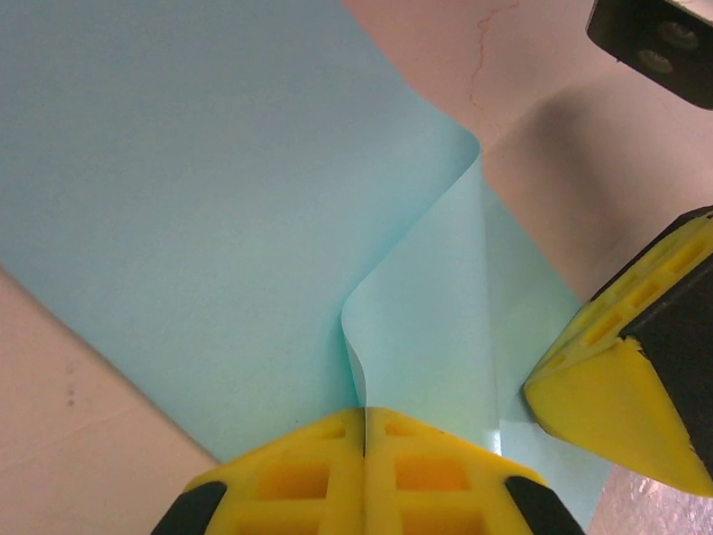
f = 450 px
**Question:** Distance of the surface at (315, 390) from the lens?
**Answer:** That's 3.8 inches.

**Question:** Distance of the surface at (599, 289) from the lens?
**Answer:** That's 5.6 inches.

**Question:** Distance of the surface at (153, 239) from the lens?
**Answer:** That's 3.4 inches.

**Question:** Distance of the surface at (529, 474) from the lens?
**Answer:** That's 2.5 inches.

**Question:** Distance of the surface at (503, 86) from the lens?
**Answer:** That's 5.6 inches.

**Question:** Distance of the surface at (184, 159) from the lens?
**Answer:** That's 3.6 inches.

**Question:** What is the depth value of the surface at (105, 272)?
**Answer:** Looks like 3.3 inches.

